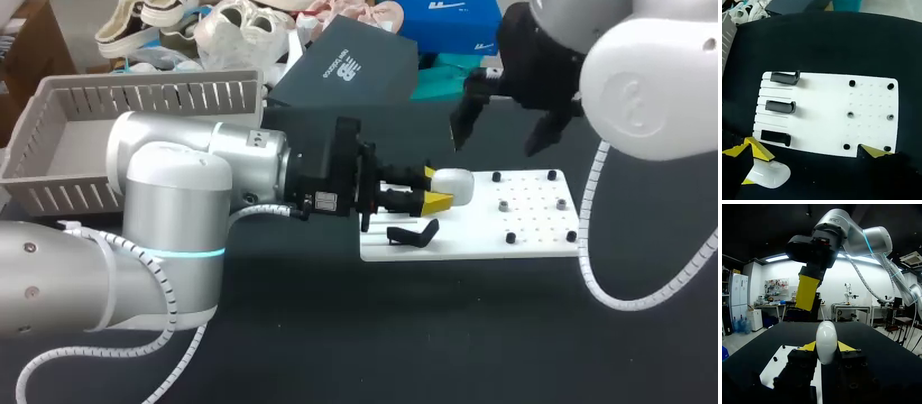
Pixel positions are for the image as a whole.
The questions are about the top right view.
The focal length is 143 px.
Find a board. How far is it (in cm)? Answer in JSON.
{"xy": [829, 116], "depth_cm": 26.7}
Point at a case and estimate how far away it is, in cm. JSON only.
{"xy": [768, 173], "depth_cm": 12.4}
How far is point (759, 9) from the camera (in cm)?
69.7
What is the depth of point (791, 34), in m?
0.346
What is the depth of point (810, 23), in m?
0.341
